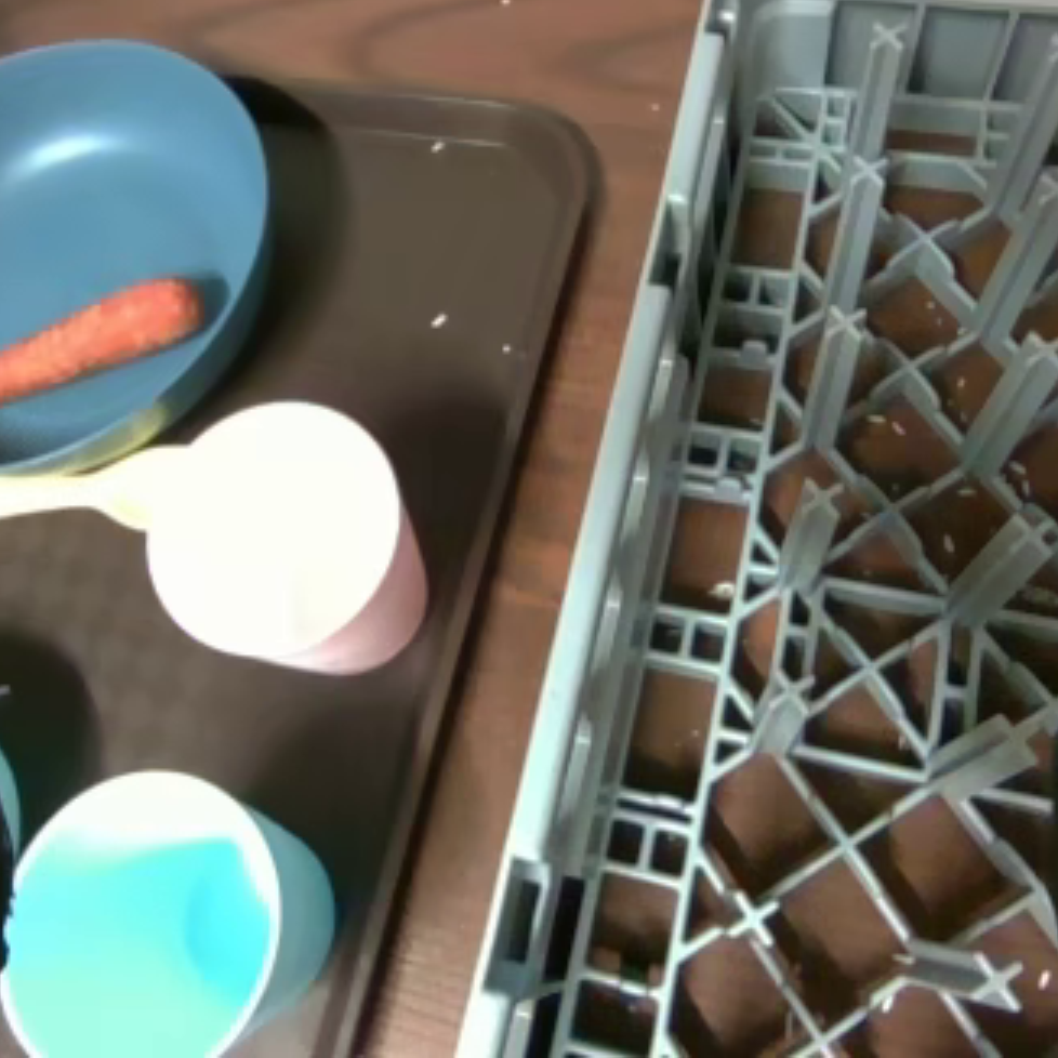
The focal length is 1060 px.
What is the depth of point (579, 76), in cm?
46.0
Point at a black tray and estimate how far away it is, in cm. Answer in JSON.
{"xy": [433, 186], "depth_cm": 44.9}
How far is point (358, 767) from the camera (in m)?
0.36
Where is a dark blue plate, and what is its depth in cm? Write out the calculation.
Location: (66, 183)
Endpoints: (30, 53), (30, 472)
Size in pixels = 472 − 53 = 419 px
Physical size ≈ 18.0 cm
Depth = focal length × physical size / size in pixels = 1060 × 18.0 / 419 = 45.5 cm
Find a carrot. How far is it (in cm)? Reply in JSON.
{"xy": [144, 316], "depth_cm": 40.6}
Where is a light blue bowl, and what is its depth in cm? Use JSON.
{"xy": [173, 900], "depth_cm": 33.7}
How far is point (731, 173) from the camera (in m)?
0.40
